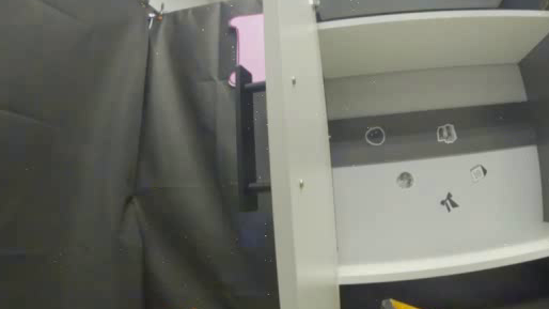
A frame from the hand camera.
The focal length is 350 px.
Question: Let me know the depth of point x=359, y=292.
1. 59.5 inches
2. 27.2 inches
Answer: 2

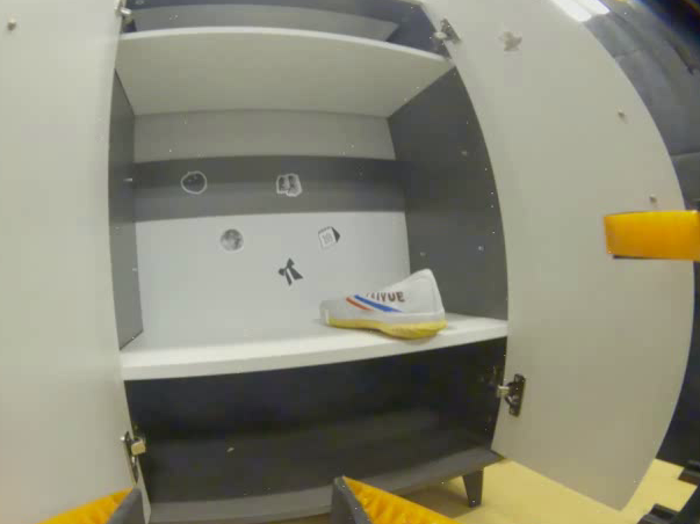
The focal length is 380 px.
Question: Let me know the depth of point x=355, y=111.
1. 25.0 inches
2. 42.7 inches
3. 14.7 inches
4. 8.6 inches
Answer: 1

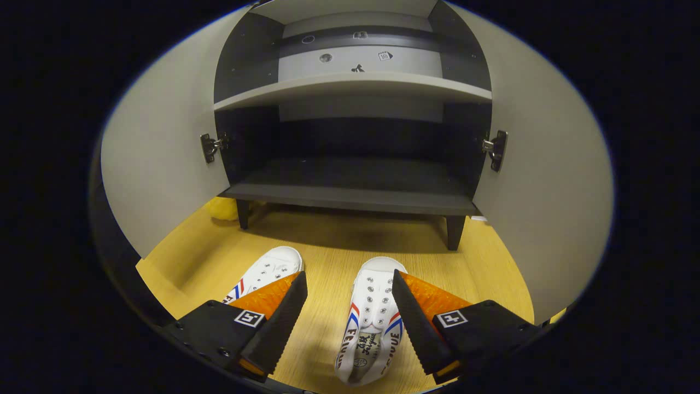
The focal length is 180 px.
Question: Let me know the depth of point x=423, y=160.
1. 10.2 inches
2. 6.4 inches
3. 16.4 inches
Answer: 3

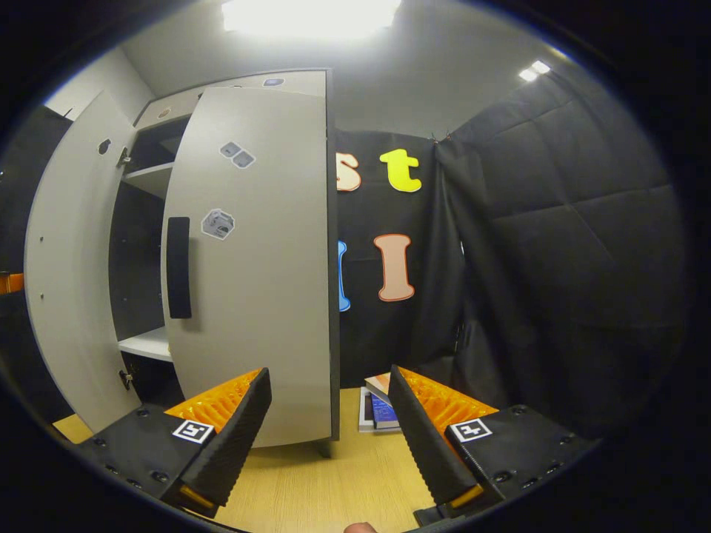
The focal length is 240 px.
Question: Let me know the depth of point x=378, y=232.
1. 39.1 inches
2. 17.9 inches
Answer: 1

